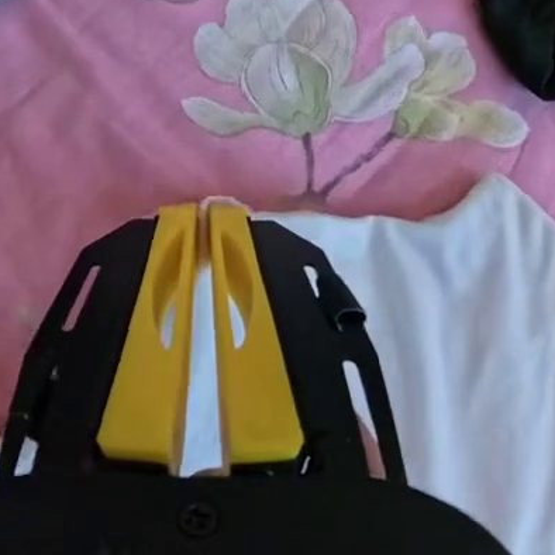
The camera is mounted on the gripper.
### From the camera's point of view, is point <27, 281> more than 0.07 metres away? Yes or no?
Yes

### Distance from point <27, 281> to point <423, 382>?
0.172 metres

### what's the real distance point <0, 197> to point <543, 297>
0.241 metres

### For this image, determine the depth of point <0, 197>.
0.153 metres

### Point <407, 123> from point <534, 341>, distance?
0.100 metres

